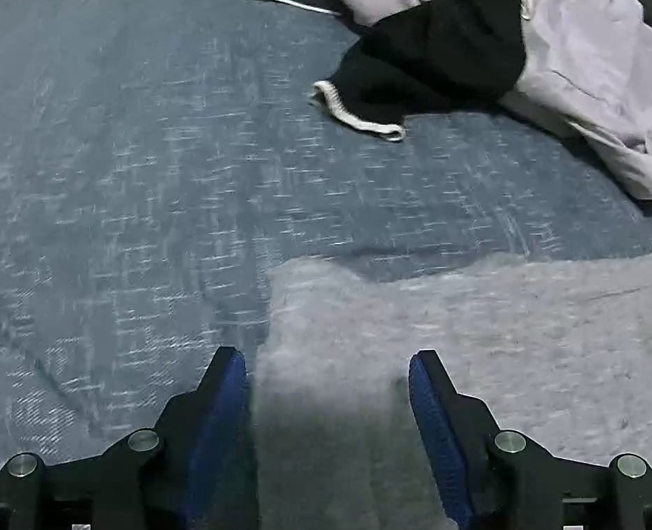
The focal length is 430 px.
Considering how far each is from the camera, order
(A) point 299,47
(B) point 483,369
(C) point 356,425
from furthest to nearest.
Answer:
(A) point 299,47
(B) point 483,369
(C) point 356,425

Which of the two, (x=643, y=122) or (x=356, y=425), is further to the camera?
(x=643, y=122)

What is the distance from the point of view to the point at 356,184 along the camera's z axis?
0.740ft

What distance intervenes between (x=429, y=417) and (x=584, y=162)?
0.956ft

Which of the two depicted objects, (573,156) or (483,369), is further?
(573,156)

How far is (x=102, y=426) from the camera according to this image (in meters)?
0.135

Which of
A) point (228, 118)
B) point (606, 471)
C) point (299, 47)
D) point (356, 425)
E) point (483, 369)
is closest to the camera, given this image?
point (606, 471)

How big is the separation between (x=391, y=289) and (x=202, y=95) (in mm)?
169

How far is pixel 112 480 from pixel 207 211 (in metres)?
0.149

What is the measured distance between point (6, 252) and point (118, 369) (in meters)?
0.085

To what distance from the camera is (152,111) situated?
228 millimetres

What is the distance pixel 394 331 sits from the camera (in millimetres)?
161

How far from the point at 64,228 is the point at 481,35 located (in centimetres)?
29.9

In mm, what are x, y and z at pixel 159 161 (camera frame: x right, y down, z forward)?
(-87, -53, 208)

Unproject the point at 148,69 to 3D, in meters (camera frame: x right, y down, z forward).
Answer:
(-0.120, -0.130, 0.249)

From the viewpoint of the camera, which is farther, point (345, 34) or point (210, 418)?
point (345, 34)

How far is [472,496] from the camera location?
0.221ft

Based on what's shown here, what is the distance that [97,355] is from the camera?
0.488ft

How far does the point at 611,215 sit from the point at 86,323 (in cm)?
33.2

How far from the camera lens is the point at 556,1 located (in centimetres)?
33.3

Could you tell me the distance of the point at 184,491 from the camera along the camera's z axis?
0.219 ft

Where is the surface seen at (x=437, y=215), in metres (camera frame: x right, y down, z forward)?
(0.060, -0.027, 0.226)

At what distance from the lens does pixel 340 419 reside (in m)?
0.140
